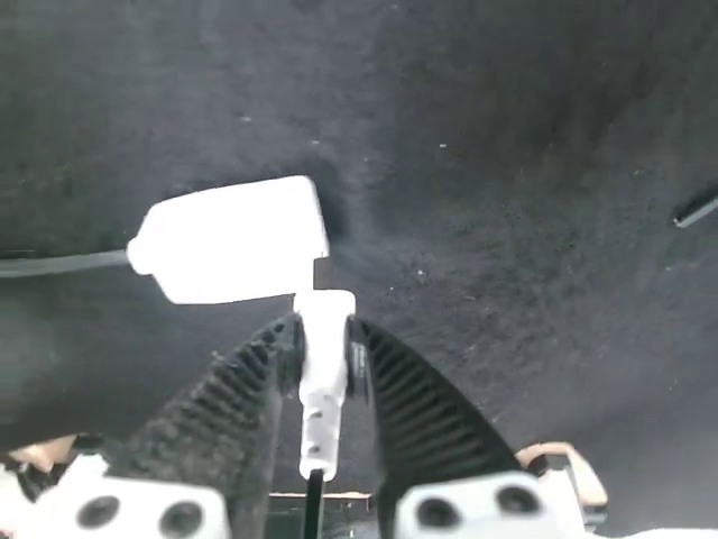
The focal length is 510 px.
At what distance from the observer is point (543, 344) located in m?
0.198

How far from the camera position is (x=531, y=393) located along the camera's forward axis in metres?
0.218

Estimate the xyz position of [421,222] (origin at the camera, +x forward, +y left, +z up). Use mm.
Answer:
(159, -21, 12)

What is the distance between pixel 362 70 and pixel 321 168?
0.030m

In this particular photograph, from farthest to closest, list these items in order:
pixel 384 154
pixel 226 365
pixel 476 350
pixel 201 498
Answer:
pixel 476 350
pixel 384 154
pixel 226 365
pixel 201 498

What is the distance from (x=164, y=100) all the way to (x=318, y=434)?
0.303ft

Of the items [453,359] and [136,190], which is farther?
[453,359]

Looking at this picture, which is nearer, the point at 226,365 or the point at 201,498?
the point at 201,498

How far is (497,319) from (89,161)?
0.471ft

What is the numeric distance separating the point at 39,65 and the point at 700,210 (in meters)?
0.191

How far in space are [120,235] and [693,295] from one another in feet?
0.647

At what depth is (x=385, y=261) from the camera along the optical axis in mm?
169

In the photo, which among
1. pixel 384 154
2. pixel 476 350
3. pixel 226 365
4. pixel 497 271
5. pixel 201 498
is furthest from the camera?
pixel 476 350

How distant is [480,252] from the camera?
16.8cm

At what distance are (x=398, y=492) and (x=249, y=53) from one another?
10.3 centimetres

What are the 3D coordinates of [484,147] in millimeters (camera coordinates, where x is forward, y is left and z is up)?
(144, -37, 32)

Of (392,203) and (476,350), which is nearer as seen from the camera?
(392,203)

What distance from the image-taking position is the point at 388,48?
4.93 inches

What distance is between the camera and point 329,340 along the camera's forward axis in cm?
12.9

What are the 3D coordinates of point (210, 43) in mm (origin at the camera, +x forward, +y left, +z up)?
(123, 34, 52)

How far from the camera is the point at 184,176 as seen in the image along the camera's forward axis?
5.74 inches

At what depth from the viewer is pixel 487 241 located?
0.165m

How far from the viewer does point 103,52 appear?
0.404ft
